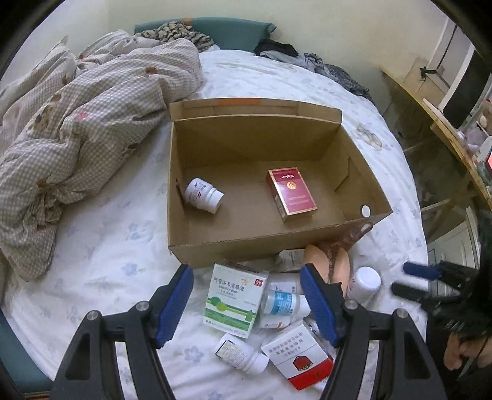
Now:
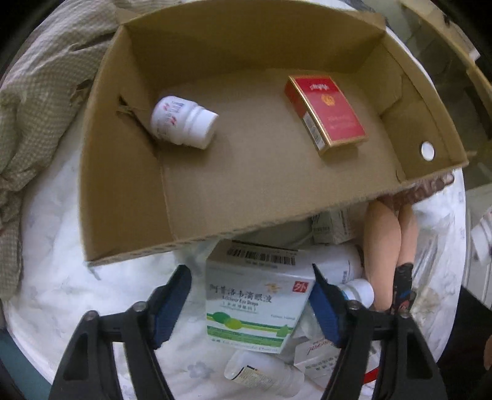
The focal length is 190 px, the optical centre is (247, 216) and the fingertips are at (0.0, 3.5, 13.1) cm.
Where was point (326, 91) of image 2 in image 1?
[291, 179]
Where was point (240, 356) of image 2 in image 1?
[222, 338]
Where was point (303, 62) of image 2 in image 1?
[282, 155]
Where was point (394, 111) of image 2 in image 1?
[343, 186]
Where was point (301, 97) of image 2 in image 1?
[274, 184]
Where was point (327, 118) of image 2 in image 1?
[289, 198]
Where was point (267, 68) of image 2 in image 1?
[257, 160]
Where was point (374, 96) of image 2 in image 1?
[331, 176]
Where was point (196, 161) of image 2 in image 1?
[208, 220]
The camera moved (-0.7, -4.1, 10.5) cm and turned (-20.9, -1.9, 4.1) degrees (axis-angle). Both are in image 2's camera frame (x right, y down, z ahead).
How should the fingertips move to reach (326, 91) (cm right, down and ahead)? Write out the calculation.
Match in image 1: (291, 179)
Lens distortion: too large to triangulate
Depth by eye ≈ 14.8 cm
Right of the camera ≈ 7.9 cm
Down from the camera ≈ -12.6 cm
From the fingertips = (right, down, depth) − fingertips = (7.9, -12.6, 14.8) − (0.0, 3.5, 13.1) = (7.9, -16.1, 1.7) cm
Between the fingers? no
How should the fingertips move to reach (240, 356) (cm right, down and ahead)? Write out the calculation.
Match in image 1: (222, 338)
Lens distortion: large, but it has little effect on this depth
Corrected for the turn = (222, 338) rotated by (20.9, 1.9, -4.1) degrees = (237, 257)
Shift in y = 257 − 356 = -99 px
Pixels from centre = 257 − 216 = 41 px
Depth = (focal length × move down − pixels from centre × move ahead) ÷ shift = (190 × (-4.1) − 41 × 10.5) ÷ (-99) = (-779 − 430.5) ÷ (-99) = -1209.5 ÷ (-99) = 12.2 cm
Right of the camera ≈ -0.6 cm
Down from the camera ≈ 11.1 cm
From the fingertips = (right, down, depth) − fingertips = (-0.6, 11.1, 12.2) − (0.0, 3.5, 13.1) = (-0.6, 7.6, -0.9) cm
Between the fingers? no
